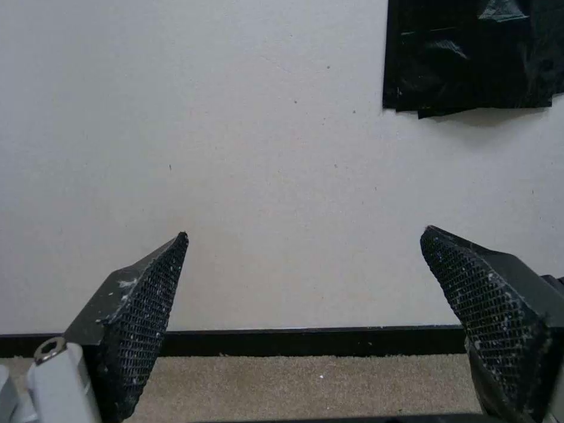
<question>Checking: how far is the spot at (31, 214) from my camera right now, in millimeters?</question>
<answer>Close to 604 mm.</answer>
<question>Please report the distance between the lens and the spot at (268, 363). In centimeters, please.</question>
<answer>The spot at (268, 363) sits about 65.7 cm away.</answer>
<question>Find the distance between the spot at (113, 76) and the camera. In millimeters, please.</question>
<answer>About 495 mm.</answer>
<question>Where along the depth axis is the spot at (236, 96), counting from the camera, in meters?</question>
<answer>Maybe 0.491 m.</answer>
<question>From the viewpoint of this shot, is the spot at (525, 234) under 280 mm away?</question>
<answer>no</answer>
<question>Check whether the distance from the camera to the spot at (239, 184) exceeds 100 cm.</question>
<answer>no</answer>
